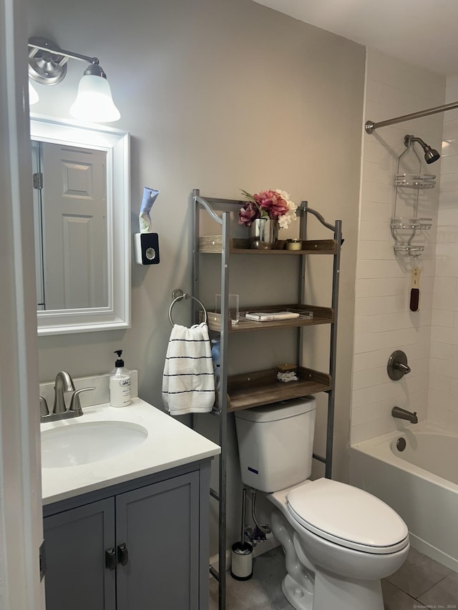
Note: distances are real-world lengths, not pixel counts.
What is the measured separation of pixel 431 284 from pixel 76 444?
92.0 inches

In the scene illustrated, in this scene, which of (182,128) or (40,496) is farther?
(182,128)

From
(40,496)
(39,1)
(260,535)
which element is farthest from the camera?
(260,535)

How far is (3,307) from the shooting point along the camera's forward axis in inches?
23.8

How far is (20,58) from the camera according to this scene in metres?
0.60

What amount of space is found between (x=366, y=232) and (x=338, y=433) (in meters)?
1.11

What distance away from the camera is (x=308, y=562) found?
1845mm

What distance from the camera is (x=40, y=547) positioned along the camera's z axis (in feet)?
2.33

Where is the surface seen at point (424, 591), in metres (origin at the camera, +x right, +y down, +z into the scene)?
(0.86, 1.26, 2.08)

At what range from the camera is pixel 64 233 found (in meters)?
1.66

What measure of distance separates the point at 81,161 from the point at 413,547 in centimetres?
237

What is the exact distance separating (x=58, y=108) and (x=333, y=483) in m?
1.81

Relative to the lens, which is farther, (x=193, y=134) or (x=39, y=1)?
(x=193, y=134)

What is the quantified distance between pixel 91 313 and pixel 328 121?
1501 mm

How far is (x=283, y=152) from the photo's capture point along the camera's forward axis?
2189 millimetres

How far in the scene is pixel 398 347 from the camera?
9.23ft

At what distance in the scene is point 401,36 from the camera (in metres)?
2.31

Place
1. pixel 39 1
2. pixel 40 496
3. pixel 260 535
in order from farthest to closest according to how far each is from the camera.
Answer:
1. pixel 260 535
2. pixel 39 1
3. pixel 40 496

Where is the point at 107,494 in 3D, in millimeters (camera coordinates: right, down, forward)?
(-328, 512, 1272)

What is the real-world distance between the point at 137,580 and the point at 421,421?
7.32 feet

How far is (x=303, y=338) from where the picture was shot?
2.37 metres

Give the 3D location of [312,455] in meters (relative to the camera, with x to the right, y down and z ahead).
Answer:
(0.40, 0.72, 2.26)

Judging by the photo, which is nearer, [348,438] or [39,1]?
[39,1]
